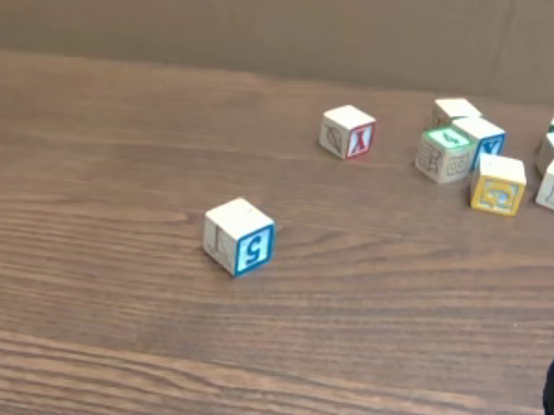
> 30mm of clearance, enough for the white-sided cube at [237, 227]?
No.
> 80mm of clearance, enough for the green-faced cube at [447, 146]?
Yes.
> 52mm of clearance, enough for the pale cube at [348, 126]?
Yes.
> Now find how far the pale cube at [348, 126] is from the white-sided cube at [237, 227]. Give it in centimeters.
16cm.
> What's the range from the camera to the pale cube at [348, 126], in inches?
18in.
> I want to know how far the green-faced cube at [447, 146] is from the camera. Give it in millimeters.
442mm.
